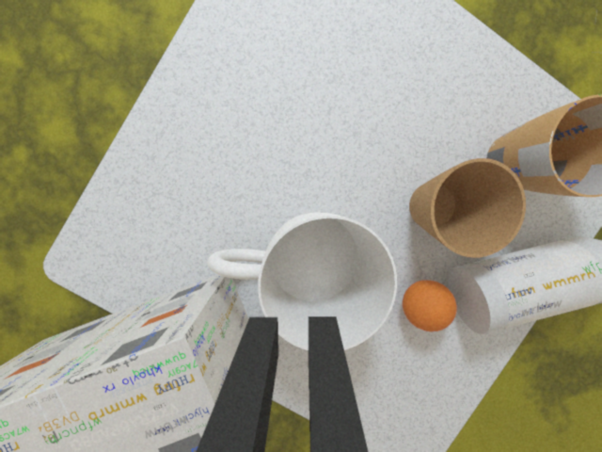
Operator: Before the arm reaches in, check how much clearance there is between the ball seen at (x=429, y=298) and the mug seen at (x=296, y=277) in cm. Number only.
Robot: 4.2
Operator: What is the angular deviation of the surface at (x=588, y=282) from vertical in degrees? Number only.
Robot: 84
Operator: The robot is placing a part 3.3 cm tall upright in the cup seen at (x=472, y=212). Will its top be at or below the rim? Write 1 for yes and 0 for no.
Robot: 1
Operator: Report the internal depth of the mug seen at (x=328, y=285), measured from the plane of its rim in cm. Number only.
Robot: 7.9
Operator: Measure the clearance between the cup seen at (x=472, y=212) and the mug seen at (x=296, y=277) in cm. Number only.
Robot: 4.0
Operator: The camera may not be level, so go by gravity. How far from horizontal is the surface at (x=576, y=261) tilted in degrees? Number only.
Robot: 42
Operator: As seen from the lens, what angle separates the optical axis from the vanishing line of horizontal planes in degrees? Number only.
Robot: 83
